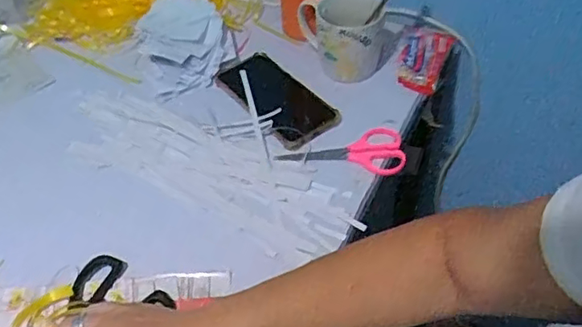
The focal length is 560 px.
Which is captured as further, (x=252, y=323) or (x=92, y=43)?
(x=92, y=43)

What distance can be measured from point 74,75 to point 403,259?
0.509m

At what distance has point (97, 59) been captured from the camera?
73.7 cm

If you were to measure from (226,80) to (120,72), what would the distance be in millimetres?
137

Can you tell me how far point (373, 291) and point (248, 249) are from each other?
179 mm

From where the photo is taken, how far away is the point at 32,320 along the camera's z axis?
1.672 feet

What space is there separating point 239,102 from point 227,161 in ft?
0.309

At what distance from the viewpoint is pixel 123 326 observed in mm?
411

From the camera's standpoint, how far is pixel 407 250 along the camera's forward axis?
410mm

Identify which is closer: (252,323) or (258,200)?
(252,323)

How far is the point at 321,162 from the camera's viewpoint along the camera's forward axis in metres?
0.621

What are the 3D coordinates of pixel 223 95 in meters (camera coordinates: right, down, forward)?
(-0.082, -0.084, 0.691)

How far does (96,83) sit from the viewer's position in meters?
0.710

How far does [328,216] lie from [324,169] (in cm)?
5.9

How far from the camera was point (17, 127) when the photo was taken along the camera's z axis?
0.681 m

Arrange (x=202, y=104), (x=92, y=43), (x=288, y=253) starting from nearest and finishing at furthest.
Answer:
1. (x=288, y=253)
2. (x=202, y=104)
3. (x=92, y=43)

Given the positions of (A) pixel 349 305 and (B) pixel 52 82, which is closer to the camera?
(A) pixel 349 305

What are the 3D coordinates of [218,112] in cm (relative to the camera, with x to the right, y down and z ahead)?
(-8.8, -6.2, 68.1)

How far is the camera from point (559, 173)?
0.607 m

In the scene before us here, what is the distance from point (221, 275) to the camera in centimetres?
53.2

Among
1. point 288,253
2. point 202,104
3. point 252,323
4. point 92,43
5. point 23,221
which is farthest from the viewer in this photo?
point 92,43

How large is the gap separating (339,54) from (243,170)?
0.212 metres

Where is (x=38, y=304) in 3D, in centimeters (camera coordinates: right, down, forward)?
(-22.9, 12.9, 51.1)
